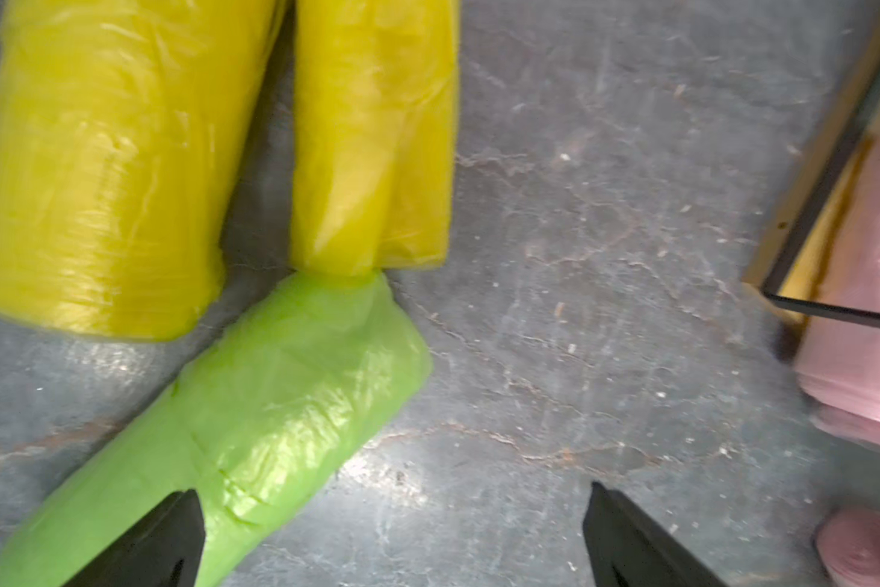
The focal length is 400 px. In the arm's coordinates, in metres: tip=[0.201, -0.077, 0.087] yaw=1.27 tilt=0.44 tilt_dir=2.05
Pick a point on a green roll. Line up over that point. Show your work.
Green roll: pixel (275, 404)
Where the gripper would land: (354, 444)
Error right in the image ≈ -0.023 m
Error up in the image ≈ 0.017 m
Image right, in the arm's axes = (cos(yaw), sin(yaw)) = (cos(1.27), sin(1.27)) = (0.296, 0.955)
Image up, in the arm's axes = (-sin(yaw), cos(yaw)) = (-0.955, 0.296)
Move = error right * image right + error up * image up = -0.023 * (0.296, 0.955) + 0.017 * (-0.955, 0.296) = (-0.023, -0.017) m
Target = tip + move = (0.201, -0.077) + (-0.023, -0.017) = (0.178, -0.094) m
Length of the move = sqrt((-0.023)^2 + (-0.017)^2) = 0.029 m
Lined up before moving (within 0.02 m)? 0.029 >= 0.02, so no
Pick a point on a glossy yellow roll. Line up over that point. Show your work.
Glossy yellow roll: pixel (139, 26)
Where the gripper would land: (354, 444)
Error right in the image ≈ -0.049 m
Error up in the image ≈ 0.106 m
Image right, in the arm's axes = (cos(yaw), sin(yaw)) = (cos(1.27), sin(1.27)) = (0.296, 0.955)
Image up, in the arm's axes = (-sin(yaw), cos(yaw)) = (-0.955, 0.296)
Move = error right * image right + error up * image up = -0.049 * (0.296, 0.955) + 0.106 * (-0.955, 0.296) = (-0.116, -0.015) m
Target = tip + move = (0.201, -0.077) + (-0.116, -0.015) = (0.085, -0.092) m
Length of the move = sqrt((-0.116)^2 + (-0.015)^2) = 0.117 m
Lined up before moving (within 0.02 m)? 0.117 >= 0.02, so no
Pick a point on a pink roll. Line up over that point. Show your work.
Pink roll: pixel (849, 535)
Where the gripper would land: (354, 444)
Error right in the image ≈ 0.362 m
Error up in the image ≈ -0.145 m
Image right, in the arm's axes = (cos(yaw), sin(yaw)) = (cos(1.27), sin(1.27)) = (0.296, 0.955)
Image up, in the arm's axes = (-sin(yaw), cos(yaw)) = (-0.955, 0.296)
Move = error right * image right + error up * image up = 0.362 * (0.296, 0.955) + (-0.145) * (-0.955, 0.296) = (0.246, 0.303) m
Target = tip + move = (0.201, -0.077) + (0.246, 0.303) = (0.447, 0.226) m
Length of the move = sqrt(0.246^2 + 0.303^2) = 0.390 m
Lined up before moving (within 0.02 m)? 0.390 >= 0.02, so no
